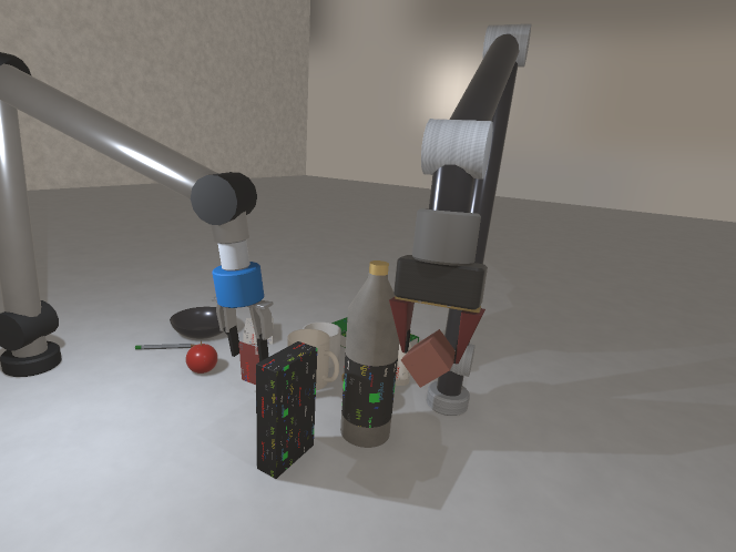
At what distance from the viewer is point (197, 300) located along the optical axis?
4.283ft

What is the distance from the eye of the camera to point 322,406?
2.730 feet

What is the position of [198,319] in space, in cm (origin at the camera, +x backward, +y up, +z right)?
(-113.8, -11.8, -45.1)

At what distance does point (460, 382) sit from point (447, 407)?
53 mm

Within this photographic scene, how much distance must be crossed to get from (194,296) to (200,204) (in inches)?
28.92

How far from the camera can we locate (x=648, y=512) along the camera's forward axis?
64.7 cm

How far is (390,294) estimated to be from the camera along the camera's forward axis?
2.228 feet

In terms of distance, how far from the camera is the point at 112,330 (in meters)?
1.067

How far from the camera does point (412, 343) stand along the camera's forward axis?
1.091 metres

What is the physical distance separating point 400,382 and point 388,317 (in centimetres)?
30.9

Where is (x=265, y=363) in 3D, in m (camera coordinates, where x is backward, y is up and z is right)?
(-0.609, -0.124, -0.146)

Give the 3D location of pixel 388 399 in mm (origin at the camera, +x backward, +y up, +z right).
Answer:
(-717, -205, 33)

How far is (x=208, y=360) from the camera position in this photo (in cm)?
88.8

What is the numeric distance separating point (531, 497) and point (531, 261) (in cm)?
160.4

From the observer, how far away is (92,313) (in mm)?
1160

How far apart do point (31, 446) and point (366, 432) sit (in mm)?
535

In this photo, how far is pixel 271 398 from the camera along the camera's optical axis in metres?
0.605
